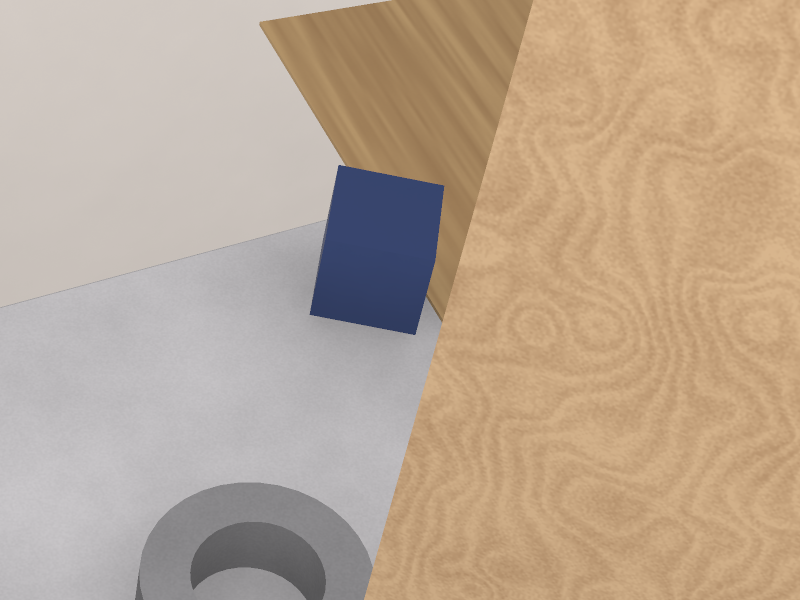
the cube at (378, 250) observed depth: 20.7 in
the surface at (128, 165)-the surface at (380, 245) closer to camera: the surface at (380, 245)
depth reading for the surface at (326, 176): 43.2 in
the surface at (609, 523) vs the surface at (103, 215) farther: the surface at (103, 215)
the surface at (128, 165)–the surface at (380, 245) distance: 19.8 in
